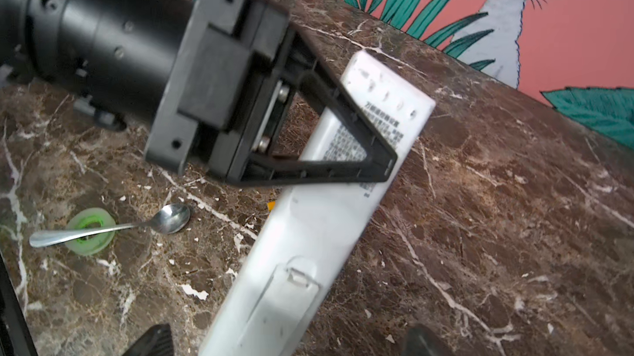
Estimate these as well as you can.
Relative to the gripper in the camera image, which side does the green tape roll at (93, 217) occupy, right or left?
Left.
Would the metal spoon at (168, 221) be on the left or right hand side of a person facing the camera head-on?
Right.
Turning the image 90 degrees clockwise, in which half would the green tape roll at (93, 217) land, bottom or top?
Top.
